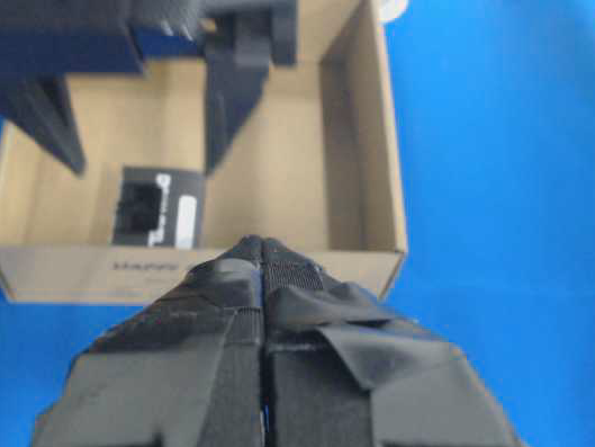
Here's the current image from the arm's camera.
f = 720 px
Guess how far the carton near (152, 283) is from the lens.
Answer:
36.8 centimetres
Guess how far the spot at (34, 221) is from the lens.
Answer:
40.2 centimetres
Guess how far the spot at (241, 178) is from the lens.
Answer:
43.8 centimetres
Guess how far the spot at (571, 417) is from the lens.
Answer:
38.5 centimetres
Guess how far the spot at (321, 195) is from the lens.
Answer:
43.9 centimetres
Guess how far the spot at (141, 116) is from the lens.
Answer:
45.3 centimetres
Estimate the true distance between the spot at (141, 116) and the carton near (152, 283).
Answer:
13.3 centimetres
